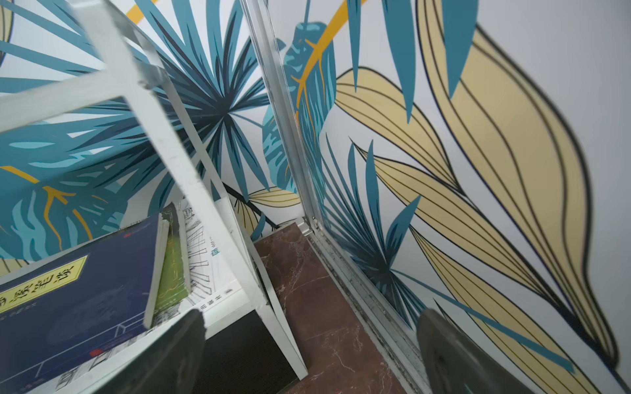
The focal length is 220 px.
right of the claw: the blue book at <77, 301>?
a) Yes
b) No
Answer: b) No
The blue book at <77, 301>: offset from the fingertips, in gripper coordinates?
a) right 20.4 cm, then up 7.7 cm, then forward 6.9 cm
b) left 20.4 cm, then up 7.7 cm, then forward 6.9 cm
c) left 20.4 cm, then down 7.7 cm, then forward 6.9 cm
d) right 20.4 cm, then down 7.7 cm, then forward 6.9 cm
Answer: c) left 20.4 cm, then down 7.7 cm, then forward 6.9 cm
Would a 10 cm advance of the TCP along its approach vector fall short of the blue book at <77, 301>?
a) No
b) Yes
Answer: a) No
